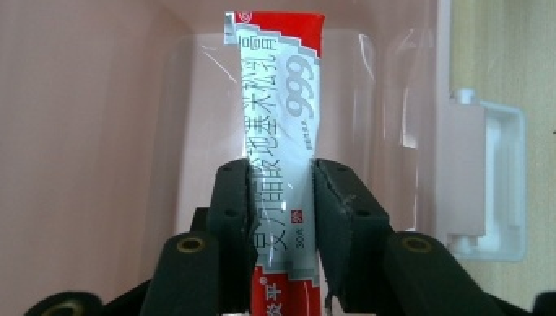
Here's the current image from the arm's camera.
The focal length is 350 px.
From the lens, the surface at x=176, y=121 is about 238 millimeters away.
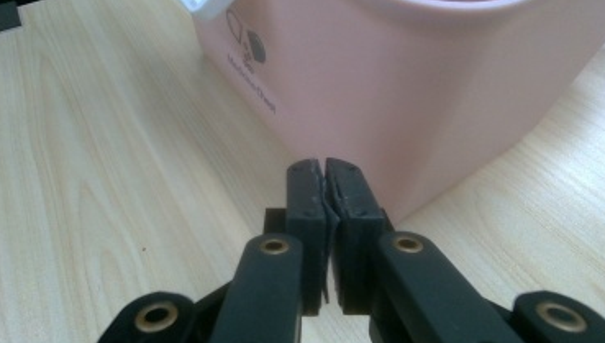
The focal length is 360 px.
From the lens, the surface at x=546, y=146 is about 227 millimeters away.
